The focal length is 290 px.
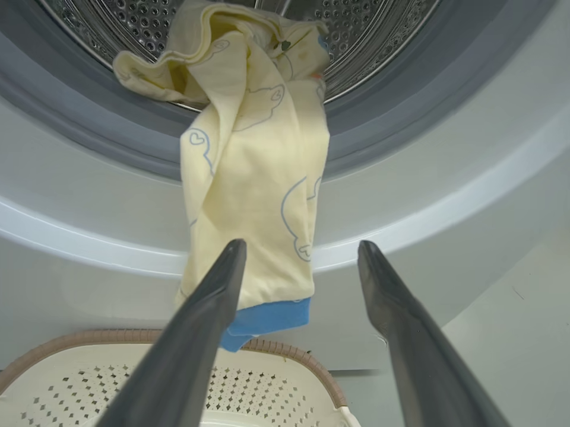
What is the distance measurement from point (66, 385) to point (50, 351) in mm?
55

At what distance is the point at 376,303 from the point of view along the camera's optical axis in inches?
3.35

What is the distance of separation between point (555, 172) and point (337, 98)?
0.171m

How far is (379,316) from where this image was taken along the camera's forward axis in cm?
8.4

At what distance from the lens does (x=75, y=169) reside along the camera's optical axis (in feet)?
0.606

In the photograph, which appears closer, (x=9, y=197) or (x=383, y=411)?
(x=9, y=197)

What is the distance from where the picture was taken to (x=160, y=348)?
0.065m

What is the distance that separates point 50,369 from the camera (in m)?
0.251

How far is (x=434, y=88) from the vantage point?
0.563 feet

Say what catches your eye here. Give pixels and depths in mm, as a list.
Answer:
- cream perforated basket [70,397]: 283 mm
- grey gasket [70,118]: 162 mm
- white front-loading washing machine [456,178]: 214 mm

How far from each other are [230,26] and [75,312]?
0.269 meters

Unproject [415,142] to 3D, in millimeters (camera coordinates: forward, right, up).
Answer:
(195, 90, 49)

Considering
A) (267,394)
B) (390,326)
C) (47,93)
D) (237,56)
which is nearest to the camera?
(390,326)

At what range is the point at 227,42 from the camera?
0.222 m

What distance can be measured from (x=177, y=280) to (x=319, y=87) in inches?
7.24

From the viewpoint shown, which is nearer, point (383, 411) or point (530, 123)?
point (530, 123)

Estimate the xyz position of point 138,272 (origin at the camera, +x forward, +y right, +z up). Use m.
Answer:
(0.224, -0.109, -0.044)

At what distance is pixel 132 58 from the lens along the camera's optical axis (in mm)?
210
